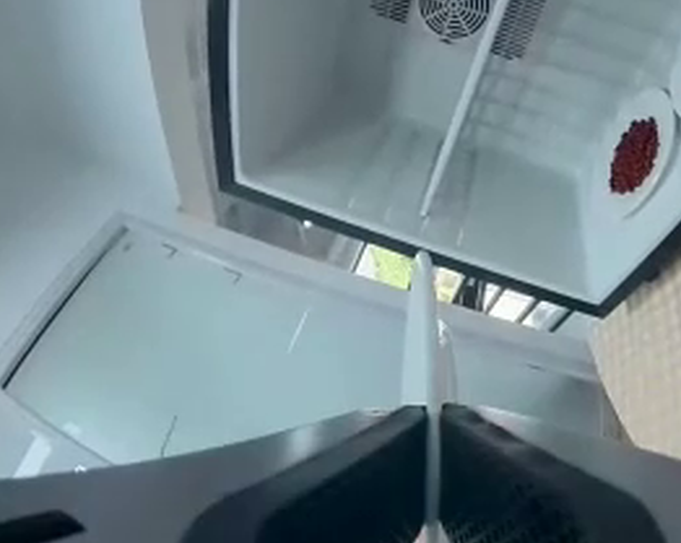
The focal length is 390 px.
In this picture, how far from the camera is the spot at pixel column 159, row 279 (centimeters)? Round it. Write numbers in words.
One hundred seventy-six centimetres.
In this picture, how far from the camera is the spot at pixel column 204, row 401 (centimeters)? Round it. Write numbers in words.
One hundred forty-nine centimetres.
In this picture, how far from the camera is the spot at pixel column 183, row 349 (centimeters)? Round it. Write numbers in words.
One hundred sixty centimetres.
